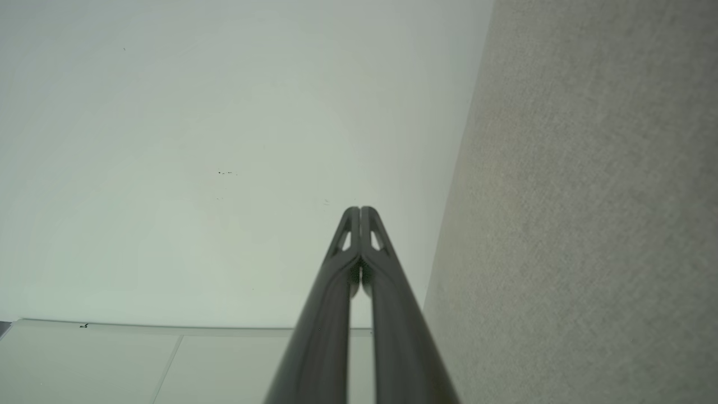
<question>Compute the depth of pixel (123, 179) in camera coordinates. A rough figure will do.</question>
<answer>The depth of pixel (123, 179) is 0.70 m.</answer>
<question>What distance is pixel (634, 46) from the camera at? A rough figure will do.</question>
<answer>From where the picture was taken, pixel (634, 46) is about 0.14 m away.</answer>
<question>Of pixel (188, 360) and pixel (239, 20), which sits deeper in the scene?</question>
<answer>Between pixel (188, 360) and pixel (239, 20), the object deeper in the scene is pixel (188, 360).</answer>
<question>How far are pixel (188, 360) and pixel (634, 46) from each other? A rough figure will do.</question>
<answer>The distance from pixel (188, 360) to pixel (634, 46) is 1.15 m.</answer>
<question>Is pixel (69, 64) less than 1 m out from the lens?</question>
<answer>Yes.</answer>
